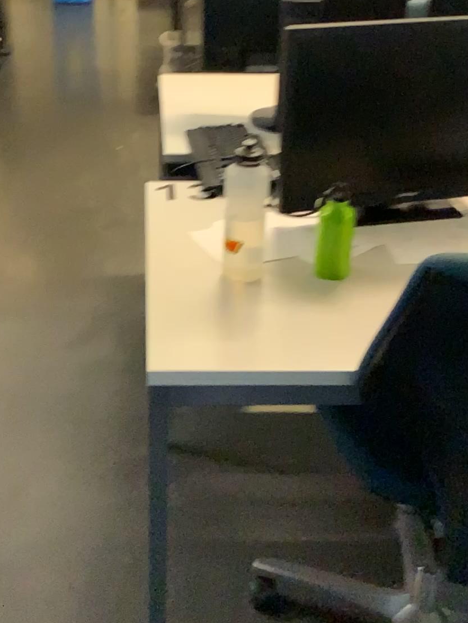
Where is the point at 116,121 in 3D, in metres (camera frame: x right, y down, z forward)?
(-0.64, -1.04, 4.84)

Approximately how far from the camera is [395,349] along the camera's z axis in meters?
1.23

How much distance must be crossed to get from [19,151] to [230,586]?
296cm

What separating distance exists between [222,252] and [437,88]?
1.86ft

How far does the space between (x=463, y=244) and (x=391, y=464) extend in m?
0.53

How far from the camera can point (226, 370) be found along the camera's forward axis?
4.45ft

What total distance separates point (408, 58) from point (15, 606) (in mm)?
1370

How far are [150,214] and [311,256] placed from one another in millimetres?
398

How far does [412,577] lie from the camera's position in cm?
156

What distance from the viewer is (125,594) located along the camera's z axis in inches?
76.4

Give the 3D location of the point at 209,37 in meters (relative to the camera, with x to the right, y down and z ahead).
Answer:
(-0.06, -0.74, 2.37)

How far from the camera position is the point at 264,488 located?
7.34 ft

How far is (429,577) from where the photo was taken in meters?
1.49

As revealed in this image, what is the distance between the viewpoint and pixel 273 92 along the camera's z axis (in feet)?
7.88

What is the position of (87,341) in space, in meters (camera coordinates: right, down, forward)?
(-0.46, 0.09, 2.83)

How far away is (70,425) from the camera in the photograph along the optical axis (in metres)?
2.44

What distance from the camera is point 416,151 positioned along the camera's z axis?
186cm
